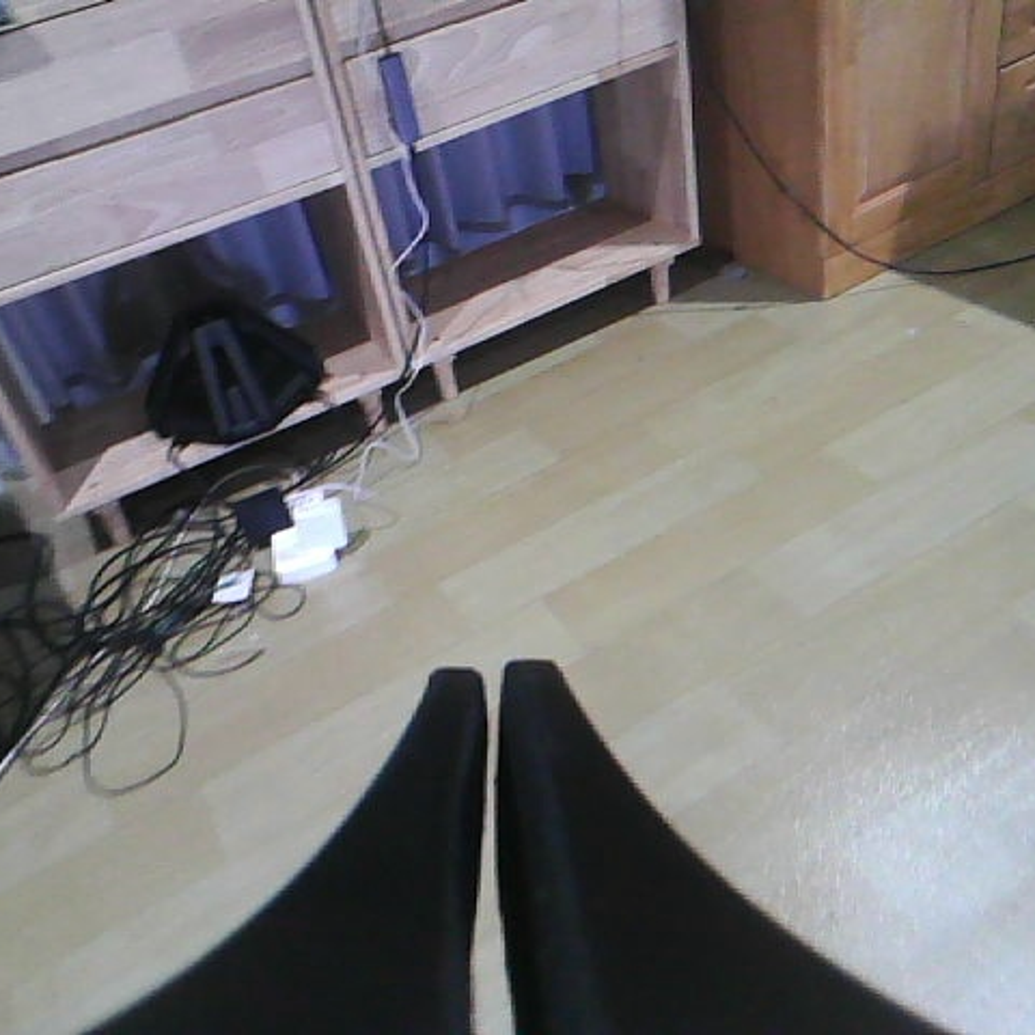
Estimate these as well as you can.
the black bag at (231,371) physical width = 23 centimeters.
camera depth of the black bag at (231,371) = 169 centimeters.
